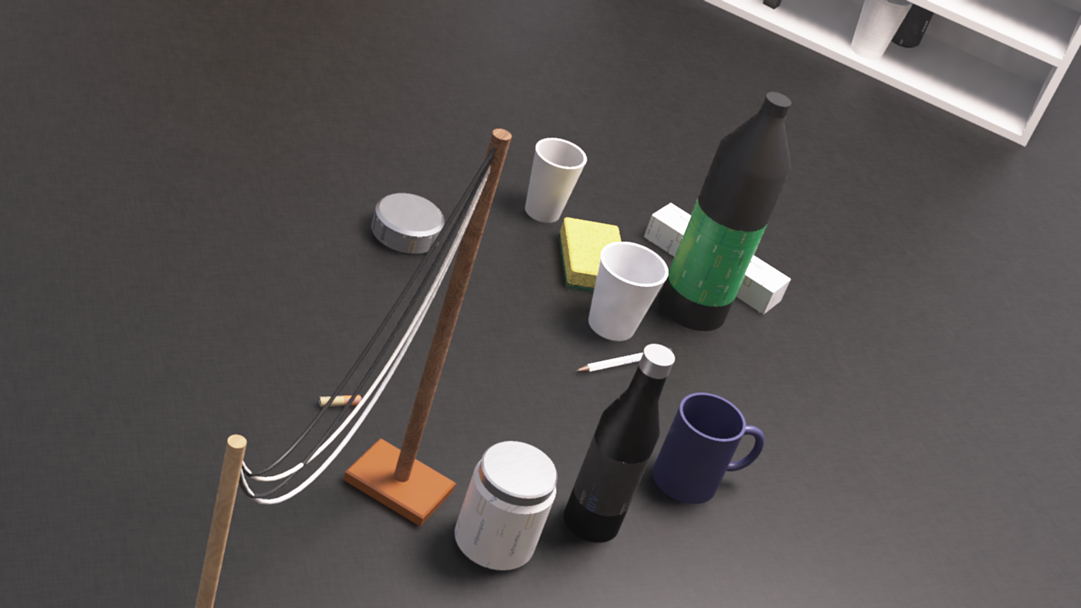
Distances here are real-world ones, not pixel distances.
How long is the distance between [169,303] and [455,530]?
0.424 meters

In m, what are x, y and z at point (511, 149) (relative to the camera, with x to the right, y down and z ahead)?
(-0.040, -0.212, 2.111)

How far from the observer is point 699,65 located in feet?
8.039

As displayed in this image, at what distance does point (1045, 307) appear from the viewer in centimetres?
215.7

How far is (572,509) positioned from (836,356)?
0.521 meters

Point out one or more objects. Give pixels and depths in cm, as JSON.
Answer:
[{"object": "mug", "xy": [699, 455], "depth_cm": 161.1}, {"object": "bottle", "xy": [619, 452], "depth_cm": 149.4}]

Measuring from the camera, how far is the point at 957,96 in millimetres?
2579

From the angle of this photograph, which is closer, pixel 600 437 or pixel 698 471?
pixel 600 437

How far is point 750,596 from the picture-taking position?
156.9cm

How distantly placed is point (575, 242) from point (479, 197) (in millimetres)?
598

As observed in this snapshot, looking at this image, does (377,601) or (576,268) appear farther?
(576,268)

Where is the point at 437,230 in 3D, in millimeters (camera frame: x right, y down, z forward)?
(-124, -89, 1863)

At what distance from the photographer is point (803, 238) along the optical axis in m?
2.130

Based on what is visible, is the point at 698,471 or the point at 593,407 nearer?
the point at 698,471

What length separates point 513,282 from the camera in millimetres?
1876

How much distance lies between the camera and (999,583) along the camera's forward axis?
1684mm

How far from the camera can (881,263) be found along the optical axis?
213.3 cm

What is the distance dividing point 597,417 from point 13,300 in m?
0.638
